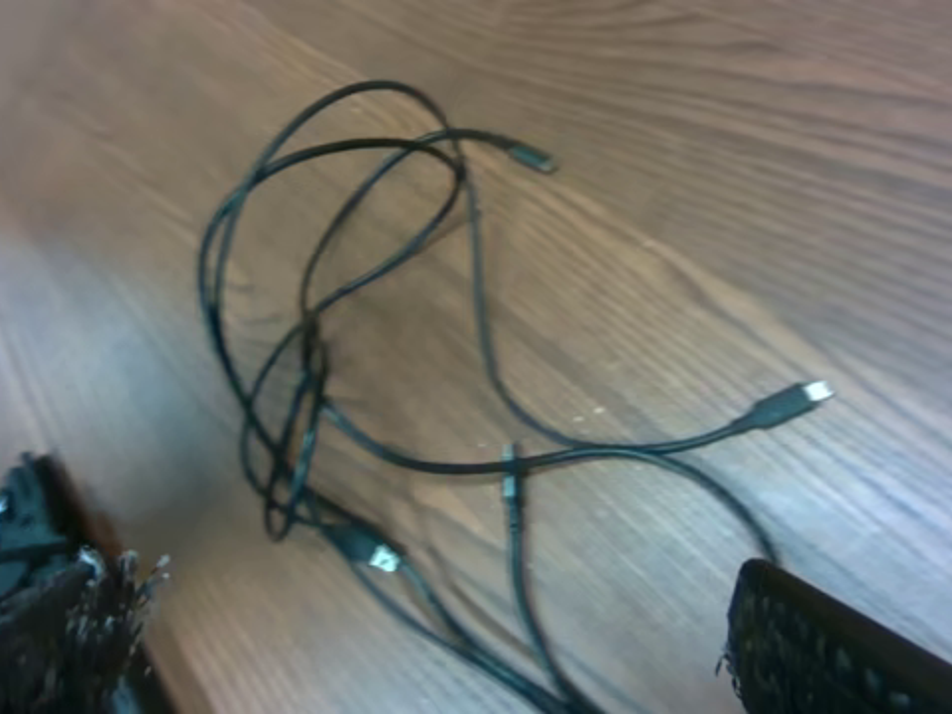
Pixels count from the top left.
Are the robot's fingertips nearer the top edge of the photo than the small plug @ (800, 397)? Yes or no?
No.
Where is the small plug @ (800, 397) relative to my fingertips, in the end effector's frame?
Go 153 millimeters to the right, 59 millimeters down and 171 millimeters forward.
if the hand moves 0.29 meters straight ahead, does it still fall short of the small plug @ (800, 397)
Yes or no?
no
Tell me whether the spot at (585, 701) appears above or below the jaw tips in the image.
In the image, the spot at (585, 701) is below the jaw tips.
